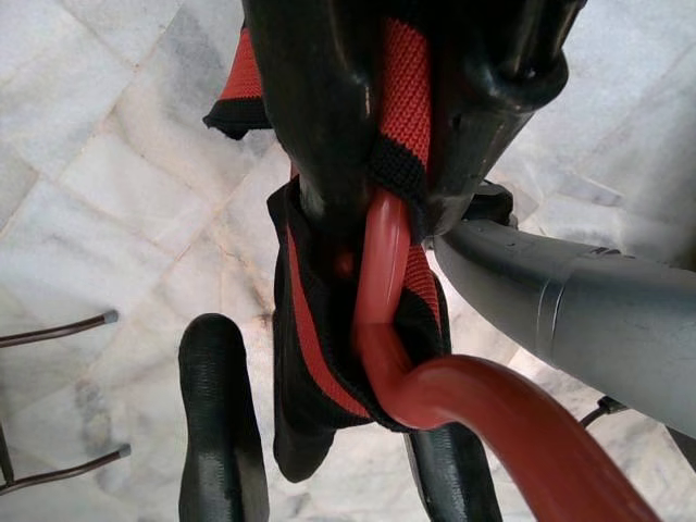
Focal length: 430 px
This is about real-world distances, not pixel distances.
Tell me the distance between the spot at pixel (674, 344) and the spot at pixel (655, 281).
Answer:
0.041 m.
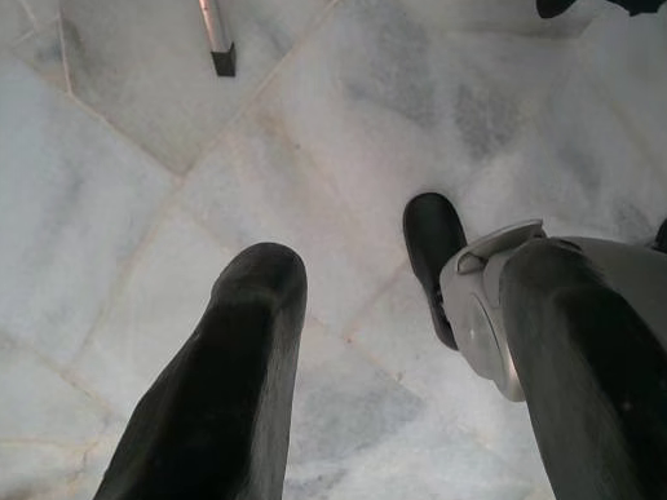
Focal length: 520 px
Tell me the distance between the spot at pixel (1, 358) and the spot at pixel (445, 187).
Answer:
0.589 m.
